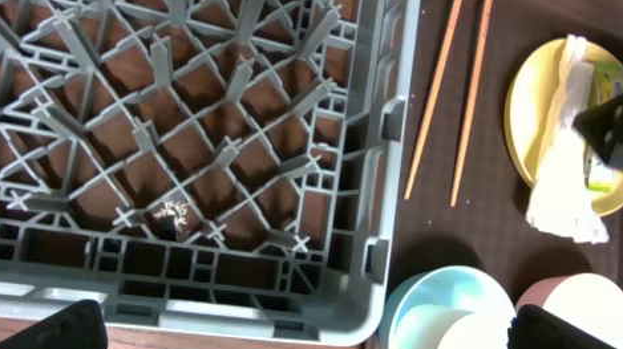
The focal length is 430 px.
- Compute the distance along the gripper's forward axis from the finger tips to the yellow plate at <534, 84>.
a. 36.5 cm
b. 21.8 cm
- a
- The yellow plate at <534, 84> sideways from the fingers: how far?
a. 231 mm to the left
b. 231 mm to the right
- b
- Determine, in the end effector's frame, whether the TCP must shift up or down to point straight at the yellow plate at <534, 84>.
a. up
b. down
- b
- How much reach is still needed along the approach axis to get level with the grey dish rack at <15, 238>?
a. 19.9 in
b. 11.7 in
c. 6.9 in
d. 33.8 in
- c
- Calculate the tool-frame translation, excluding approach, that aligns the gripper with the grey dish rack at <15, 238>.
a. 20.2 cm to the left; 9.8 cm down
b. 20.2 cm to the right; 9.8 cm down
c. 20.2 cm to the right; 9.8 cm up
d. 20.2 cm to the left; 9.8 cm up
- a
